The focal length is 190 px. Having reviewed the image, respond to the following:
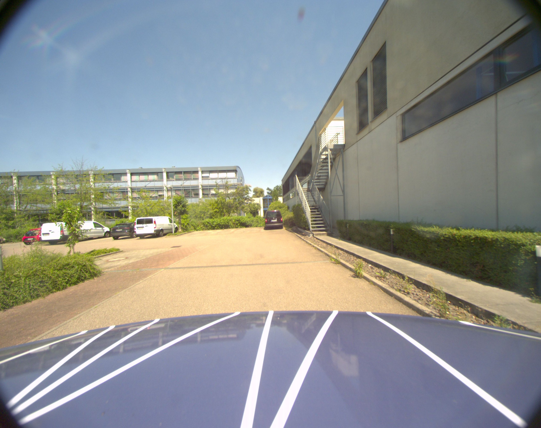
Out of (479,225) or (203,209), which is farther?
(203,209)

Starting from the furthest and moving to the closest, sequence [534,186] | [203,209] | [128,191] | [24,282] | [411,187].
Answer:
[128,191] > [203,209] > [411,187] > [24,282] > [534,186]

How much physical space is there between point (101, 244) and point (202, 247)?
10468mm

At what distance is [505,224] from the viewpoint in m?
3.85

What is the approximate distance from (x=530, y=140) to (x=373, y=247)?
4.08 metres

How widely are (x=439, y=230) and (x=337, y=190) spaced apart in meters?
7.71

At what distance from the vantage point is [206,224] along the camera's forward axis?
2179cm

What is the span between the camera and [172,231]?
767 inches

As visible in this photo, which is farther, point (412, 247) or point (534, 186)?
point (412, 247)

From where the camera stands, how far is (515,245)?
9.67 ft

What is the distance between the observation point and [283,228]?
60.1ft

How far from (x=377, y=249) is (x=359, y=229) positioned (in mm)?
1200

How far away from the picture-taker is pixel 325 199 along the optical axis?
14.9 meters

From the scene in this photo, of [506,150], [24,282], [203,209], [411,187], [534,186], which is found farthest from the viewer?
[203,209]

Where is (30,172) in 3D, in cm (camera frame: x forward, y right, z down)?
(3150, -3989, -724)

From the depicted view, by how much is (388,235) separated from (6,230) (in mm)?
36715

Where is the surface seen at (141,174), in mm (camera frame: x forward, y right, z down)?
(32620, -22270, -7097)

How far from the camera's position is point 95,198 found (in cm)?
2645

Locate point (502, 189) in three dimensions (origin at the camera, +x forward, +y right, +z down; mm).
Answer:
(3873, 4707, -534)

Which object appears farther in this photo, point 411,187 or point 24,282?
point 411,187

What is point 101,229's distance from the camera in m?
19.5

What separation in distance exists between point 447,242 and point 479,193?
1637 millimetres

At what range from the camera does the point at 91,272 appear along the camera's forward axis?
17.0 feet
